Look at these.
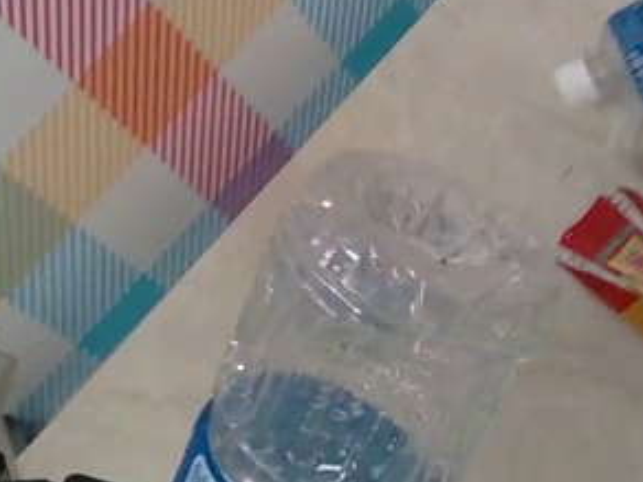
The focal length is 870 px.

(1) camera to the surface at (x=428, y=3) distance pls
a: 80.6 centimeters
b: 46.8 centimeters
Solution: a
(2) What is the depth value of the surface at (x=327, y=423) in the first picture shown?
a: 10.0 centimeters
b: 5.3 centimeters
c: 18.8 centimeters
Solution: c
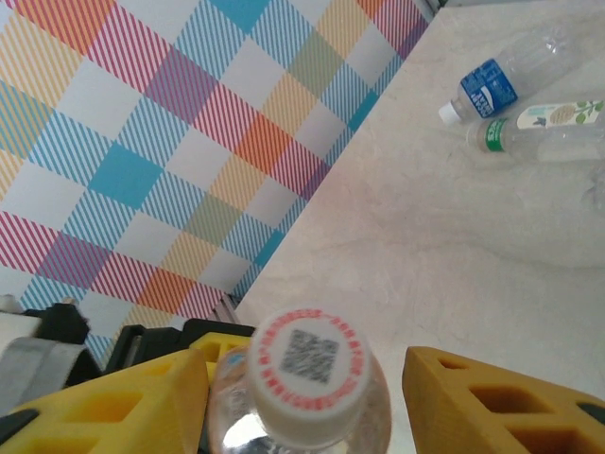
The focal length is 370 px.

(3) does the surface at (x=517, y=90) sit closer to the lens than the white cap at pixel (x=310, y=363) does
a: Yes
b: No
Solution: b
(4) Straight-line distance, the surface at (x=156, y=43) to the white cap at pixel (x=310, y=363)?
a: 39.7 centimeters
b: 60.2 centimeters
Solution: b
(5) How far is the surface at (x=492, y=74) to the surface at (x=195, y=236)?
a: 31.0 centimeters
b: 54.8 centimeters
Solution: b
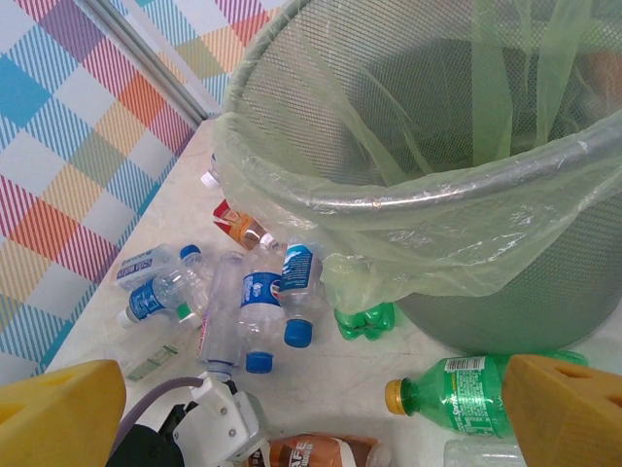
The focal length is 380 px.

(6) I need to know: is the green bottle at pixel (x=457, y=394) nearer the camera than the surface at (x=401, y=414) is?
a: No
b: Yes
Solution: b
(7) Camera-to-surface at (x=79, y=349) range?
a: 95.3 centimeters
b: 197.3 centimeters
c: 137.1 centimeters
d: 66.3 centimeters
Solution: d
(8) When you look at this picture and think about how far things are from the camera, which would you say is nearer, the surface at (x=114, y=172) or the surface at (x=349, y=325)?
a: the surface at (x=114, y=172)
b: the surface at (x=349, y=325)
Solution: b
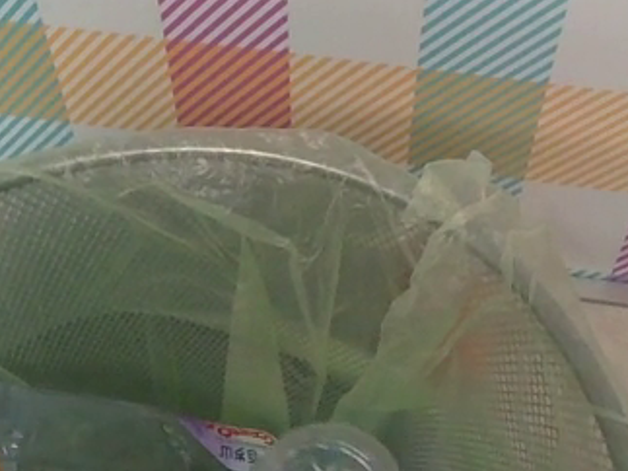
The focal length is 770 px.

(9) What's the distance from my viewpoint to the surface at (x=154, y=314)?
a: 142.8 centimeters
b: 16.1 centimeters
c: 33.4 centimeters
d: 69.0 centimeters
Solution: c
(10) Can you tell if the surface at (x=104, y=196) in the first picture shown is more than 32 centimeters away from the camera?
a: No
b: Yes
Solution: b
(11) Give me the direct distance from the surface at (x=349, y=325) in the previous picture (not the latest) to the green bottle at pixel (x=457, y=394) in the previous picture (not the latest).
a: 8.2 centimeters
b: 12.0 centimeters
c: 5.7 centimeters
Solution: b
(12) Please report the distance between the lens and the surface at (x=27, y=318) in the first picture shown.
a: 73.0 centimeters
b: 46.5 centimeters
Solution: a
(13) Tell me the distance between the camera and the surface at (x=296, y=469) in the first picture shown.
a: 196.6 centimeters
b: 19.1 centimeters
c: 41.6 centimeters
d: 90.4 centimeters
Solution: b
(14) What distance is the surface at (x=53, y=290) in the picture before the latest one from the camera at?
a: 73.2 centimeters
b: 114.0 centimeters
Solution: a
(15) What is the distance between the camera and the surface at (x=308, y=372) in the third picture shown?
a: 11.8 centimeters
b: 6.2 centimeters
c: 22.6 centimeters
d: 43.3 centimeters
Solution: d
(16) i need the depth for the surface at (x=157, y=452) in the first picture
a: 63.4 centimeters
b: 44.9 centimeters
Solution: a
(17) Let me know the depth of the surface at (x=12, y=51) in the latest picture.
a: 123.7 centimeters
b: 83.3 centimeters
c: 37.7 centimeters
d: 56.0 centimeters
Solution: d
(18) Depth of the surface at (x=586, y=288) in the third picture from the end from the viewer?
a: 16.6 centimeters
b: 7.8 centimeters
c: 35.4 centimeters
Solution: c
